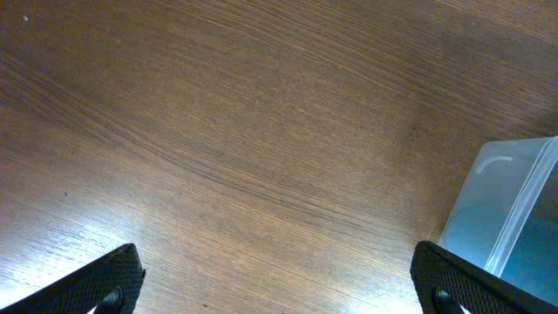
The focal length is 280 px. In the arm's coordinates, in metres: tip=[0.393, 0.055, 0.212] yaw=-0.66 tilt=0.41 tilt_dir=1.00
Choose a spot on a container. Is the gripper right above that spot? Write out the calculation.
Container: pixel (500, 230)
Where the gripper would land: (286, 179)
Offset right in the picture ≈ 0.161 m
Offset up in the picture ≈ -0.025 m
Picture right, in the arm's axes = (cos(yaw), sin(yaw)) = (cos(-0.66), sin(-0.66)) = (0.790, -0.613)
Picture up, in the arm's axes = (-sin(yaw), cos(yaw)) = (0.613, 0.790)
Move = offset right * picture right + offset up * picture up = 0.161 * (0.790, -0.613) + (-0.025) * (0.613, 0.790) = (0.112, -0.118) m
Goal = tip + move = (0.393, 0.055) + (0.112, -0.118) = (0.505, -0.063) m
Length of the move = sqrt(0.112^2 + (-0.118)^2) = 0.163 m
Lined up (within 0.02 m)? 0.163 >= 0.02, so no
